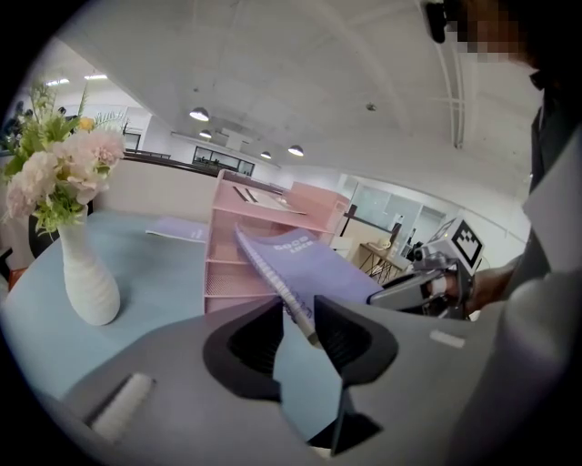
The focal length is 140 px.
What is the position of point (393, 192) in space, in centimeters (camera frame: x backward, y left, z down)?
(-412.7, -360.7, -136.7)

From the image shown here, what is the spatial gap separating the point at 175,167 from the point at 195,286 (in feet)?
1.774

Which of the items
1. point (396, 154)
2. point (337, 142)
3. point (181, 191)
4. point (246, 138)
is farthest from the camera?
point (246, 138)

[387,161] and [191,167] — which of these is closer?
[191,167]

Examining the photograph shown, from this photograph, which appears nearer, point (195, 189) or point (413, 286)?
point (413, 286)

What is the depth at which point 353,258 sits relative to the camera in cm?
165.7

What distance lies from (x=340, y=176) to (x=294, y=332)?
491.8 centimetres

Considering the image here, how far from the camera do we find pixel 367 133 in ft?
10.097

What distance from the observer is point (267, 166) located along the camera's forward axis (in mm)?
5772

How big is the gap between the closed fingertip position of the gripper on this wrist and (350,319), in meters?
0.052

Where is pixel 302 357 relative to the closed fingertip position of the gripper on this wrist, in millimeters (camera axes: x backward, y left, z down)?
(-106, -13, 202)

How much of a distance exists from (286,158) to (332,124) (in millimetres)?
2640

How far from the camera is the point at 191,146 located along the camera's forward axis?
15.165ft

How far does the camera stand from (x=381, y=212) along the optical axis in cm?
448.1

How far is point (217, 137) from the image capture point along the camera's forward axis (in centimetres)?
480.2

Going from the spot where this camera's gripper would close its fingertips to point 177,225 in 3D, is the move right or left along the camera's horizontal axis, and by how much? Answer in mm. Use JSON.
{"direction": "left", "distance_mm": 507}

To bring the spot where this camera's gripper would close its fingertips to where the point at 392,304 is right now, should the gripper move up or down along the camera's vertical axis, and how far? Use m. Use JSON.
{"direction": "down", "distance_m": 0.035}

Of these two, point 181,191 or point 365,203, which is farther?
point 365,203

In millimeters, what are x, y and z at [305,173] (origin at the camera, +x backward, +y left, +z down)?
(-5216, -521, -2304)

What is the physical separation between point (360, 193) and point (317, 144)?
2517 millimetres

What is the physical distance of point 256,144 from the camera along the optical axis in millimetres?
5335

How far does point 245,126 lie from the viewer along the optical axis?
4333mm

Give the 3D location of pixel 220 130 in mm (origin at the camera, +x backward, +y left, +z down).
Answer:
(-4395, 2876, -4035)

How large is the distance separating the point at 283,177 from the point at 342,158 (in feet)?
9.253

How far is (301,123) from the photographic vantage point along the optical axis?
366.3 centimetres

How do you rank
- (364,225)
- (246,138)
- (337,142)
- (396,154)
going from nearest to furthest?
(364,225) < (396,154) < (337,142) < (246,138)

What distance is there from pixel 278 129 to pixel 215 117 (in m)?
2.508
